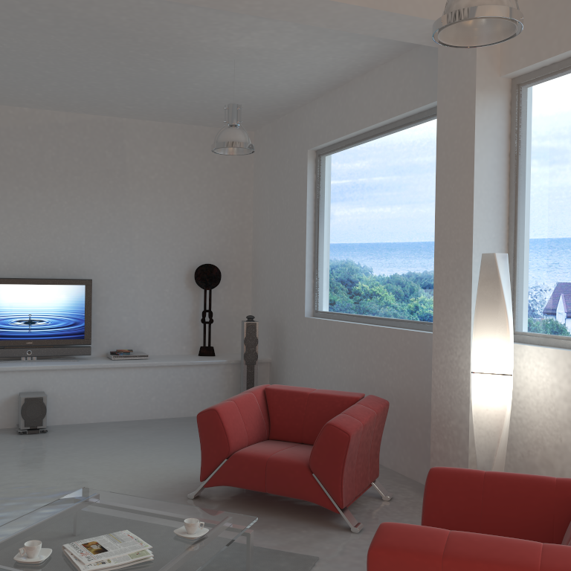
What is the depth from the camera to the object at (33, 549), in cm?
304.2
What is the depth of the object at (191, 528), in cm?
335.7
